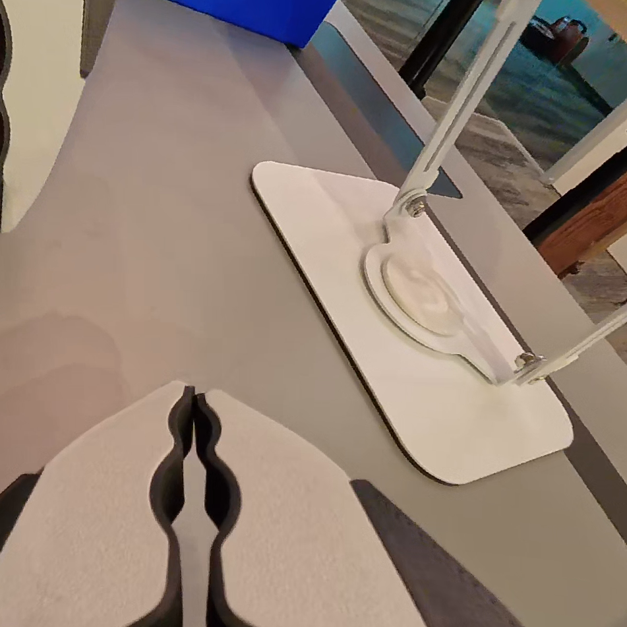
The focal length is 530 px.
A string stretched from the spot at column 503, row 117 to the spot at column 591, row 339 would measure 468 centimeters.
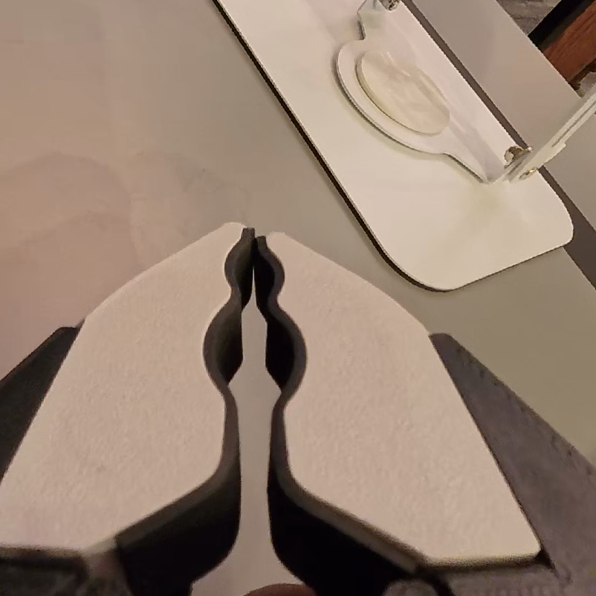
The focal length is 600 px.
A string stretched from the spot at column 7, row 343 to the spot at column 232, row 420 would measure 11 centimeters.
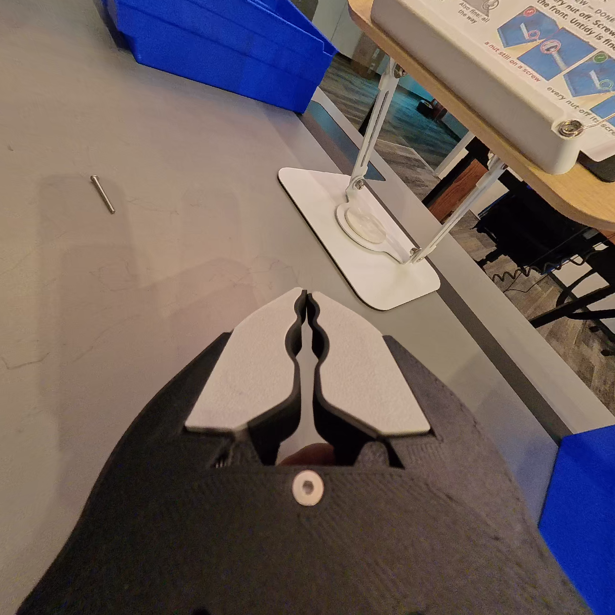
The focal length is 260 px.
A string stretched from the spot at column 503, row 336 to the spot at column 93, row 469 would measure 44 centimeters.
